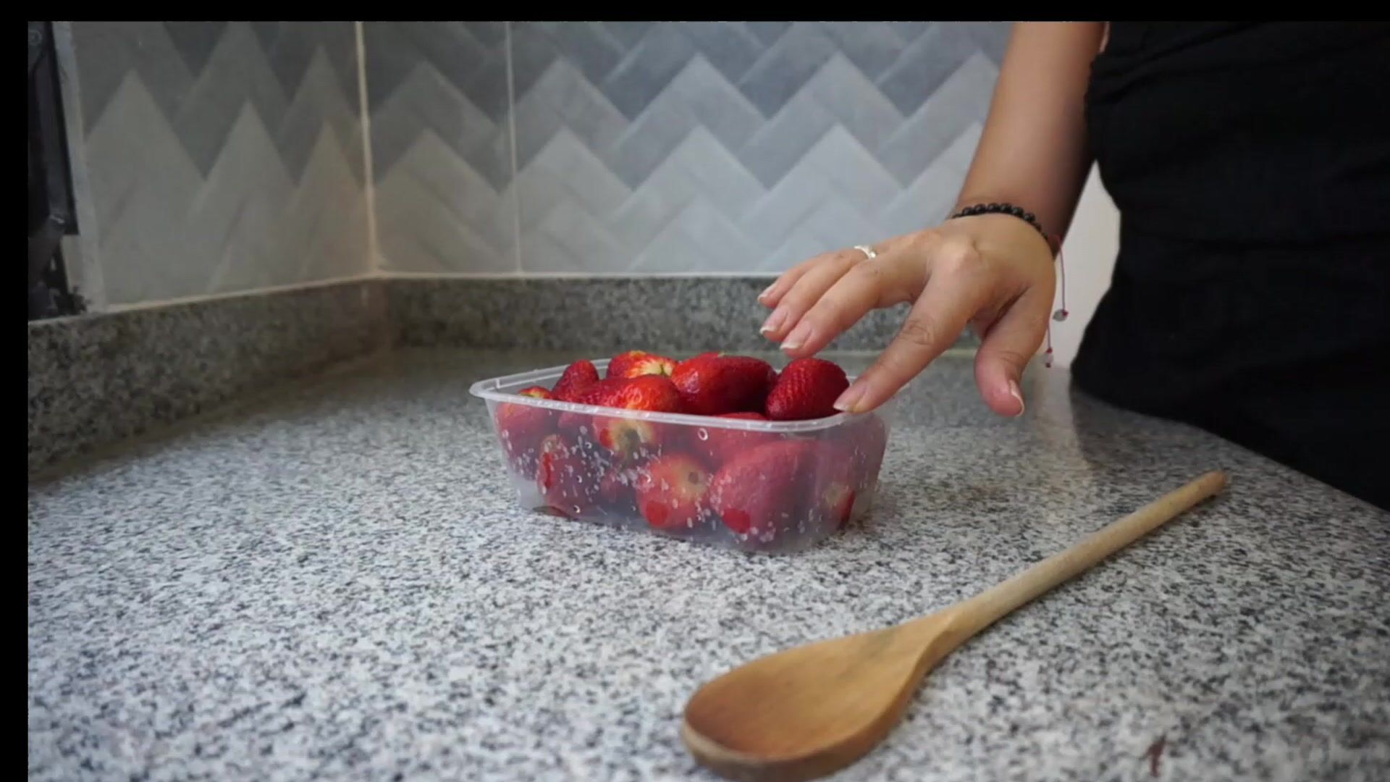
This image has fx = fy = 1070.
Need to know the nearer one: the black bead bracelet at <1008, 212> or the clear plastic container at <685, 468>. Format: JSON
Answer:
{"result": "clear plastic container"}
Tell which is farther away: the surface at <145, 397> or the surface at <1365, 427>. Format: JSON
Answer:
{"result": "surface at <145, 397>"}
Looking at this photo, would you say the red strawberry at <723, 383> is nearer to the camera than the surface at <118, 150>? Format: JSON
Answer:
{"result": true}
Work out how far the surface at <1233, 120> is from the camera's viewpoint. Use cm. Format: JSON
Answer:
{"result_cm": 62.4}
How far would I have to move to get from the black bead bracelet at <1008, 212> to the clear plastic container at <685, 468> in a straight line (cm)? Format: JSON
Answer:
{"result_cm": 26.3}
